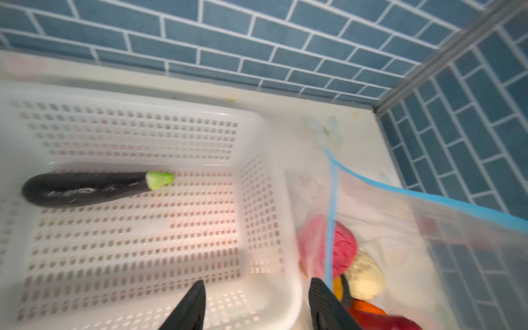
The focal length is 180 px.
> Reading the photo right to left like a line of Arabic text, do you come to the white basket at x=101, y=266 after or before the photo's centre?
after
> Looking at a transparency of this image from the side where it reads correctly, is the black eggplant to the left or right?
left
